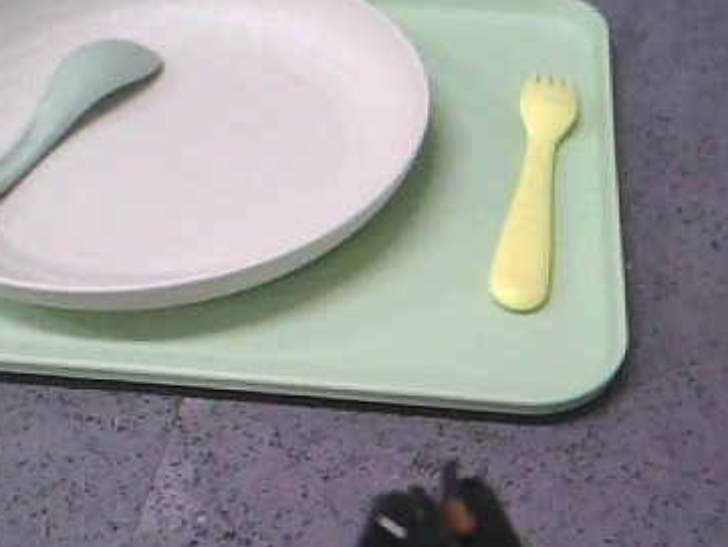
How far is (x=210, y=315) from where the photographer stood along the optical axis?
14.27 inches

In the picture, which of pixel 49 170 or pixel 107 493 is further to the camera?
pixel 49 170

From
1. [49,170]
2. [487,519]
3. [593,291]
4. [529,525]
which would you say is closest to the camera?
[487,519]

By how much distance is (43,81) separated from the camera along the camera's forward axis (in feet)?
1.54

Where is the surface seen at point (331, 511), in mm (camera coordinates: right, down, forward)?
(-10, 73, 305)

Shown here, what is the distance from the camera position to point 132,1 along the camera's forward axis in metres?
0.49

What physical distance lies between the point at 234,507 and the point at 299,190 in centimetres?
14.9

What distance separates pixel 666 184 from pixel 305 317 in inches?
6.63

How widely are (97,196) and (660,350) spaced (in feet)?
0.75

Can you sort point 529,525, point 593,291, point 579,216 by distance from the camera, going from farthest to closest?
point 579,216
point 593,291
point 529,525

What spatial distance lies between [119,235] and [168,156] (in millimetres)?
51

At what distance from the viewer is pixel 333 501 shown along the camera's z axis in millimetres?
307

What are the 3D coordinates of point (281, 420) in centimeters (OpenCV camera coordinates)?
(-2.7, 4.9, 33.0)

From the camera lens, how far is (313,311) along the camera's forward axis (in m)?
0.36

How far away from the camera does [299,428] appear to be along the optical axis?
328 millimetres

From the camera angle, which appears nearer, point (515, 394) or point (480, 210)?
point (515, 394)

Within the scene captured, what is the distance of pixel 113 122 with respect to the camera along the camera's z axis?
44.6 centimetres

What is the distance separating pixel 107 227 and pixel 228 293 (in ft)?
0.20

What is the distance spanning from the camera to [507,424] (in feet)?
1.07

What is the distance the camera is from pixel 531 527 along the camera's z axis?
298 millimetres

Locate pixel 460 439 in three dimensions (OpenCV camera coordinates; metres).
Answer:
(0.032, 0.054, 0.323)

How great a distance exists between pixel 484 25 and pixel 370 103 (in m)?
0.10
